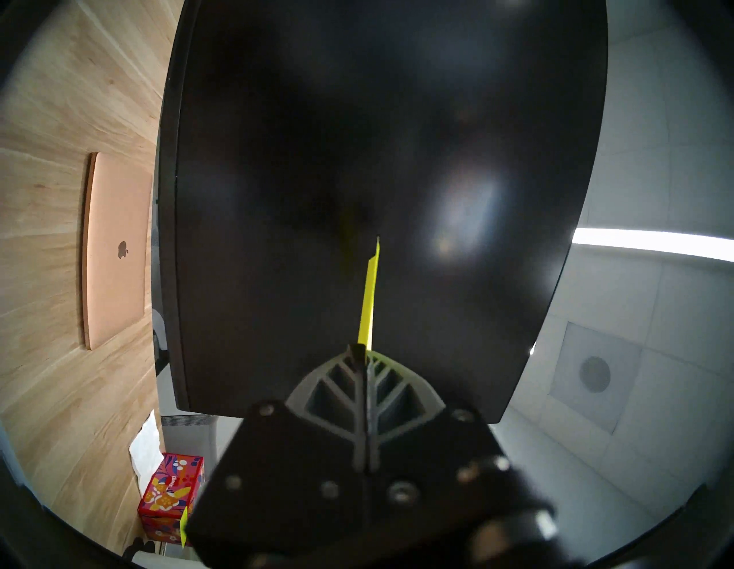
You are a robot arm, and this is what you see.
Between the point at column 379, row 213 and the point at column 600, row 351, what's closest to the camera? point at column 379, row 213
Depth comparison between the point at column 220, row 79 and the point at column 577, row 364: which is farther? point at column 577, row 364
Judging by depth only, is the point at column 624, row 167 nearer to the viewer than the point at column 289, row 212? Answer yes or no. No
If you measured straight from the point at column 220, row 79 to the point at column 289, row 212 with a ruler, what would you get? Report lengths in feet. Leave out the unit. 0.3
Depth of the point at column 632, row 334 from the viewer? Report lengths in feet. Leave out the unit. 4.4
